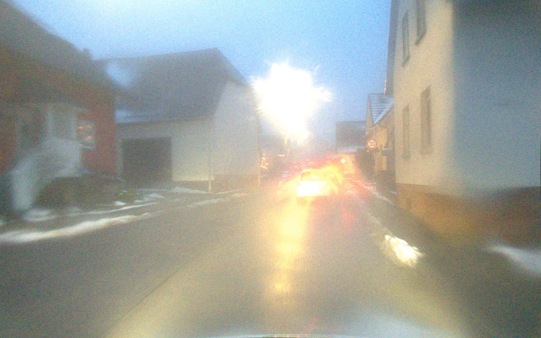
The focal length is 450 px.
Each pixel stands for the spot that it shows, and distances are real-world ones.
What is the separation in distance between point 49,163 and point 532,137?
12583 millimetres

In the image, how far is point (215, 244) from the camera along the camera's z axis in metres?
9.05

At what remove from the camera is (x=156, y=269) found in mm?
6730

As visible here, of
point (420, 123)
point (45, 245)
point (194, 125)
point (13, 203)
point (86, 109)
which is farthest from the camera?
point (194, 125)

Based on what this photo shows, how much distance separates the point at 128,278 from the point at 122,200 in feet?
41.3

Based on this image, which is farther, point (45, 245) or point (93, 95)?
point (93, 95)

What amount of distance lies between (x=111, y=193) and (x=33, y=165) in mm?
4101

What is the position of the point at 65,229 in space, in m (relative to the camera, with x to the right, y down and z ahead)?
(-4.74, 1.37, 10.27)

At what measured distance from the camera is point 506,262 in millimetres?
6928

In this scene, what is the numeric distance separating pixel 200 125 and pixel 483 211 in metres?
21.8

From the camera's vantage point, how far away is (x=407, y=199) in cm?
1419

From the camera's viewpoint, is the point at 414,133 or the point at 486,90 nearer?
the point at 486,90

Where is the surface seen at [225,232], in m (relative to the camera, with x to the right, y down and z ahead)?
(-1.17, 1.50, 10.82)

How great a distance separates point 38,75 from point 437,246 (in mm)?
15367

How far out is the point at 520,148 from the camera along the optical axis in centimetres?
815

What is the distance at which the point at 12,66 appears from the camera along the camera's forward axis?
15.6m

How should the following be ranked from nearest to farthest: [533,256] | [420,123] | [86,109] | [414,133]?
[533,256] < [420,123] < [414,133] < [86,109]

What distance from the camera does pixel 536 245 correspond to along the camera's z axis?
8051mm

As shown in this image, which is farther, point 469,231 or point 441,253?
point 469,231

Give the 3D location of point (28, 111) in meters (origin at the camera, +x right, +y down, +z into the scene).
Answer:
(-8.98, -1.91, 16.59)

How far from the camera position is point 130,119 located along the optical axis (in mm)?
29177

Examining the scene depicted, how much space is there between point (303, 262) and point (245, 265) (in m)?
0.95

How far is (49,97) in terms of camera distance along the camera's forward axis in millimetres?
15351
